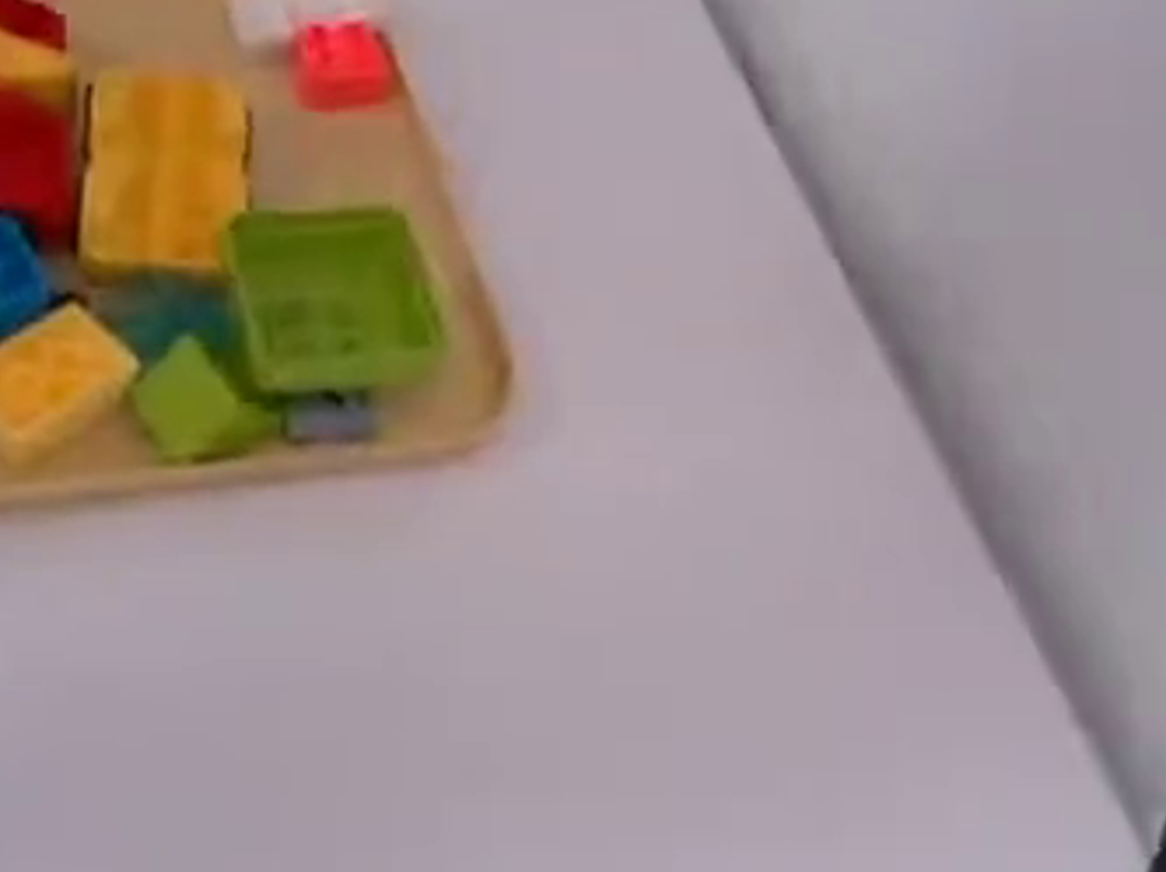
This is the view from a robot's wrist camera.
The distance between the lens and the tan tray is 57.3 centimetres.
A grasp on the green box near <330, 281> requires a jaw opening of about 6.5 centimetres.
